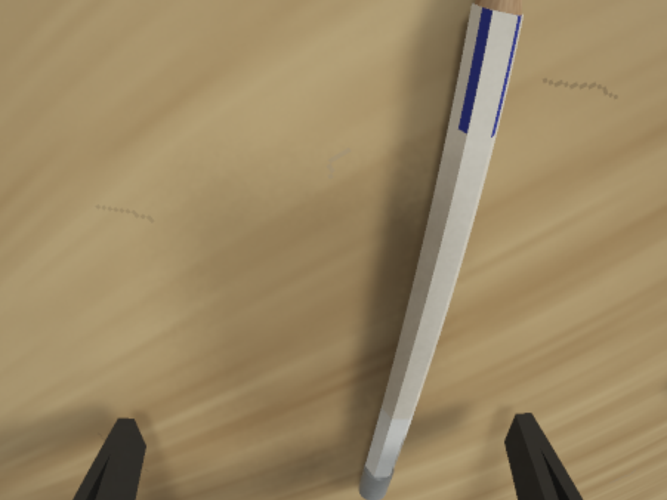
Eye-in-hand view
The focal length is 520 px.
The pencil at pixel (453, 197) — depth? I need it in m. -> Depth: 0.070 m.
The spot at pixel (558, 55) is less than 0.1 m from camera, true? -> Yes
What distance is the spot at pixel (275, 386) from the camera at? I need it in m. -> Maybe 0.100 m.
